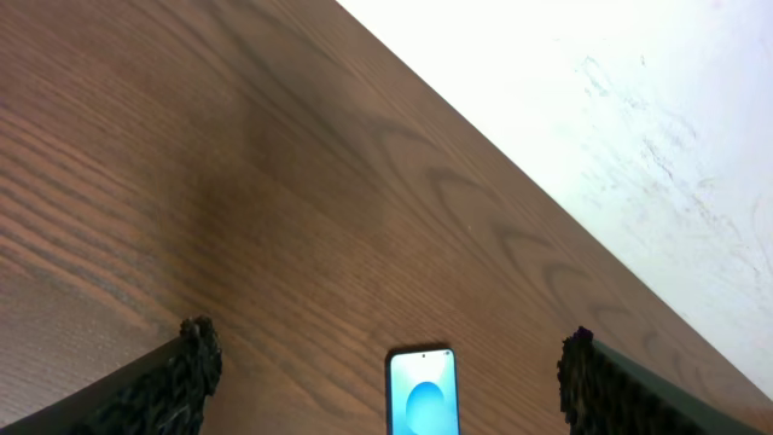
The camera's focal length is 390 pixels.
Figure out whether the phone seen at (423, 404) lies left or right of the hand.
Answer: right
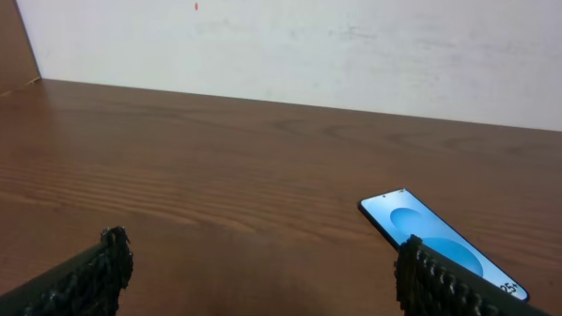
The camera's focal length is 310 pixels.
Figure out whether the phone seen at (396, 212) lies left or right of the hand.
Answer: right
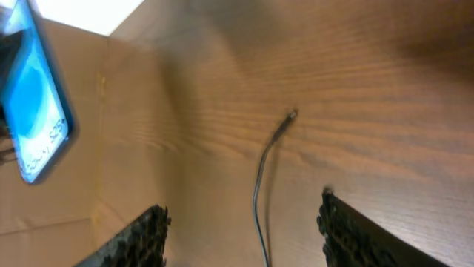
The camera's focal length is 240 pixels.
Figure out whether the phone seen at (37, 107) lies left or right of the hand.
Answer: left
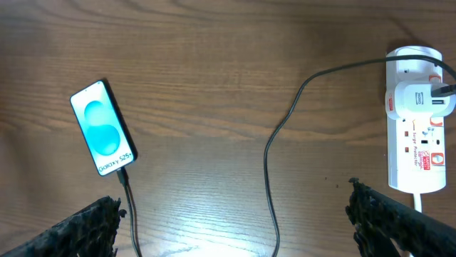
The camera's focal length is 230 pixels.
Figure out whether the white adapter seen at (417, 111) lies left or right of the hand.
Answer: right
